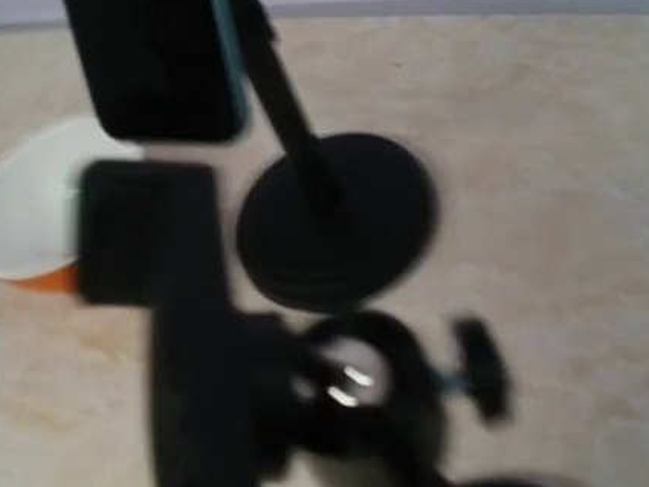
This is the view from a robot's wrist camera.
How far is point (361, 0) from where the picture was taken, in centimetres? Format: JSON -> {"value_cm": 55.6}
How far is point (501, 46) from where the picture was taken, in centimetres? Format: JSON -> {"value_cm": 47.3}
How far is point (95, 214) from where the picture was taken, in centimetres? Format: JSON -> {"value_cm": 12.3}
How far is point (118, 426) from where the picture was taken, in centimetres? Format: JSON -> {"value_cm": 38.7}
How far is point (122, 124) from where the picture was taken, in centimetres? Format: JSON -> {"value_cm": 30.3}
How far is point (506, 180) from where the picture was taken, in centimetres? Format: JSON -> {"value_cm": 40.9}
distance camera point (356, 89)
[centimetres] Format: JSON -> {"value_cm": 48.8}
Next, the distance between point (361, 0) and point (356, 89). [centimetres] Format: JSON -> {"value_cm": 10.6}
